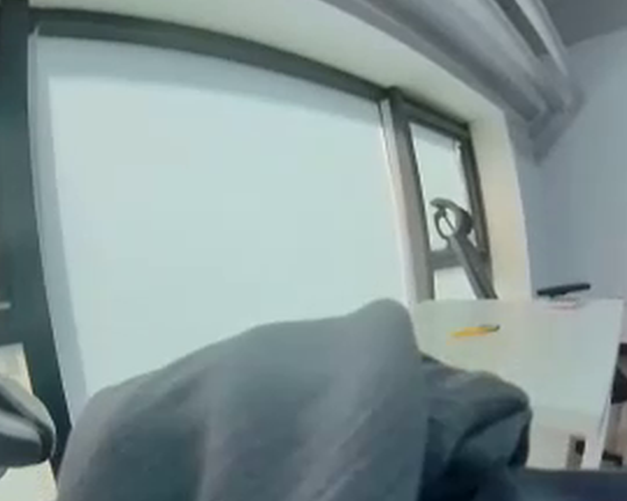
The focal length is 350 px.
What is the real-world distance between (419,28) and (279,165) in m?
1.091

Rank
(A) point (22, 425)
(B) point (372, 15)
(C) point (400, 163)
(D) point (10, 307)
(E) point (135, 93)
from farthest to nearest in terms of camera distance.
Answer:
(C) point (400, 163)
(B) point (372, 15)
(E) point (135, 93)
(D) point (10, 307)
(A) point (22, 425)

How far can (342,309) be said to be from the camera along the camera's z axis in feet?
4.871

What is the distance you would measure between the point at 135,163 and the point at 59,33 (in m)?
0.483

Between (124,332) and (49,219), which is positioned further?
(124,332)

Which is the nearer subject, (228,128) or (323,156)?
(228,128)

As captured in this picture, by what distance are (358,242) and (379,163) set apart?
0.470 meters

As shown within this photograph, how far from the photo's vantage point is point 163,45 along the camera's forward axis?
1.065 m

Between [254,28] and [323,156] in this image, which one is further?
[323,156]

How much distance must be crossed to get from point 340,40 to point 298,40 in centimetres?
17.4

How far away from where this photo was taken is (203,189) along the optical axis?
3.614 feet

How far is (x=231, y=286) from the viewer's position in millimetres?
1118

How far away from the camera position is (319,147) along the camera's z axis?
153.0cm

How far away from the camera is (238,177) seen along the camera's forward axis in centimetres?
120.7

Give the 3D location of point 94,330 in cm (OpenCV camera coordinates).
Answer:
(-57.2, 20.2, 78.6)

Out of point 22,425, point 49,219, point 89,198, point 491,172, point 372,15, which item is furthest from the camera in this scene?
point 491,172

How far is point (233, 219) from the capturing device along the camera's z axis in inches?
45.85

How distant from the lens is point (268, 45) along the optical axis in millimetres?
1366

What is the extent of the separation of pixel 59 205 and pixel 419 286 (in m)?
1.618

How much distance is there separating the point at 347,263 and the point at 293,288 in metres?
0.327

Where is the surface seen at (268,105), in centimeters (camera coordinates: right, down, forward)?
(-15.3, -56.7, 136.7)

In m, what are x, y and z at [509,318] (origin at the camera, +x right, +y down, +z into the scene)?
(0.440, 0.134, 0.780)

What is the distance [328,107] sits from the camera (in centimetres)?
162.3
